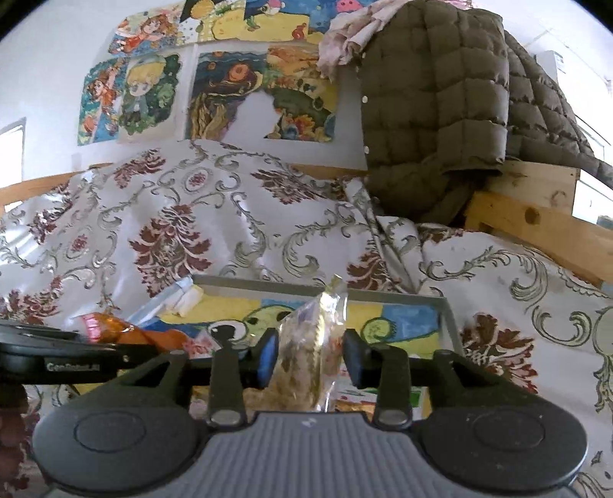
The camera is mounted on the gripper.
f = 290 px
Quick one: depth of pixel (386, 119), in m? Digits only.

0.595

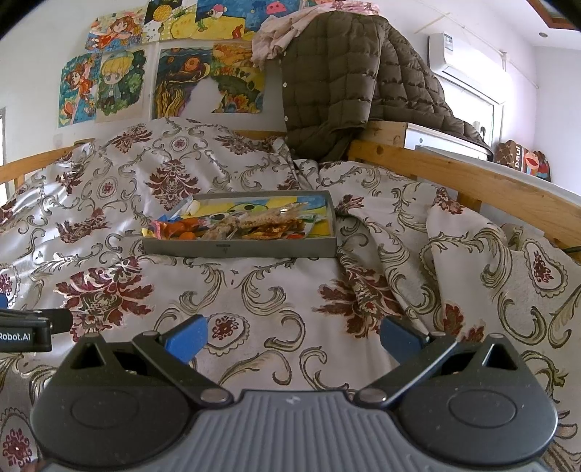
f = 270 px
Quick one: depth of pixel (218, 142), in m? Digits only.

0.803

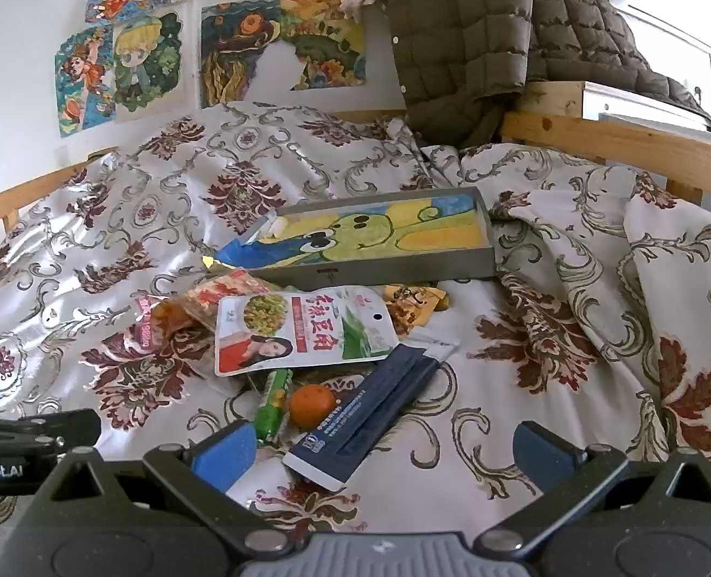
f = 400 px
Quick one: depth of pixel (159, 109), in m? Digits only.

1.128

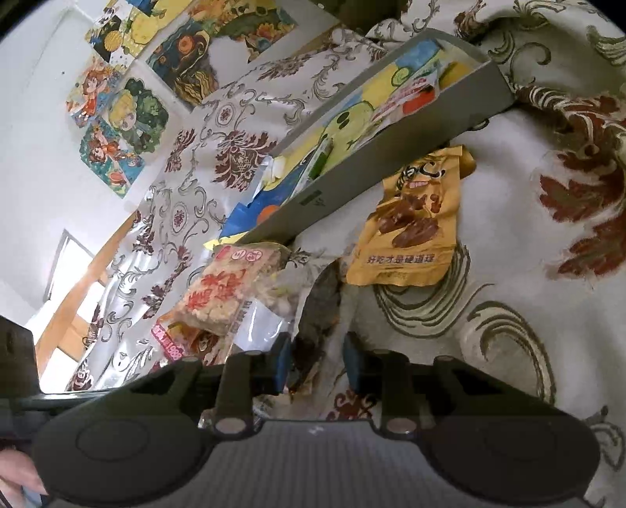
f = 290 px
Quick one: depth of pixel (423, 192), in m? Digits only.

0.156

